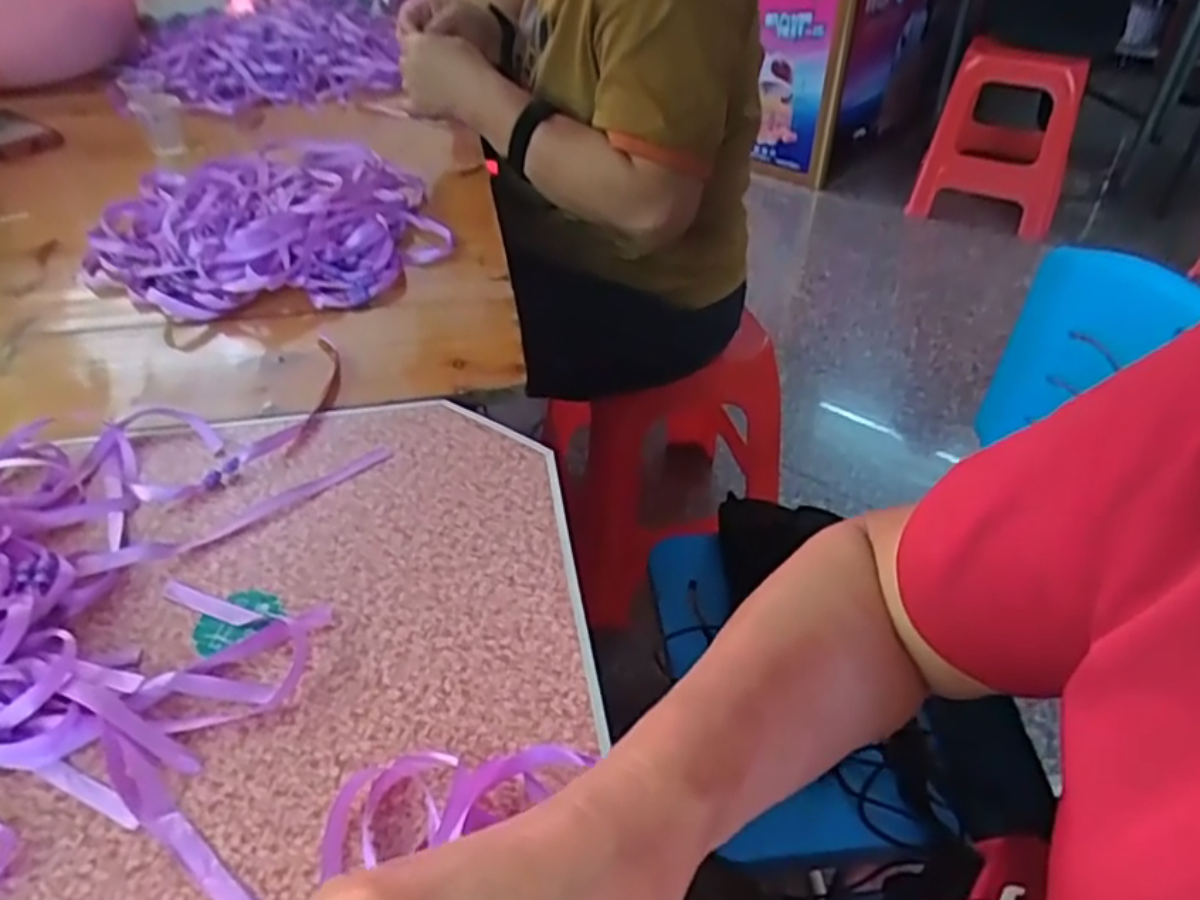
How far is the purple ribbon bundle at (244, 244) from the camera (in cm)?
80.2
